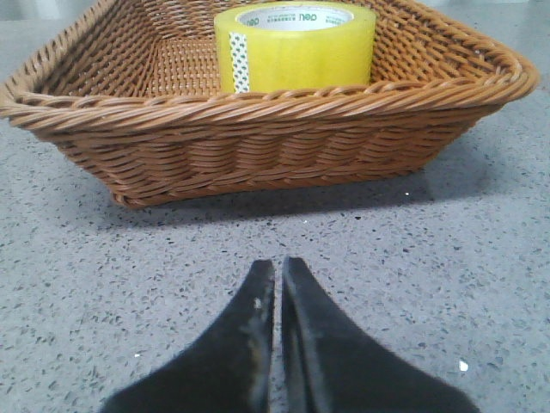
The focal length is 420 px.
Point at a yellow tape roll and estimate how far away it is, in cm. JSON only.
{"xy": [278, 45], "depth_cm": 25.0}
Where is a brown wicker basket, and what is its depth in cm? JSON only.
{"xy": [279, 135], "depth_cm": 18.4}
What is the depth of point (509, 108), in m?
0.312
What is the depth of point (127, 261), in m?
0.190
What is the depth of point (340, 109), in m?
0.169
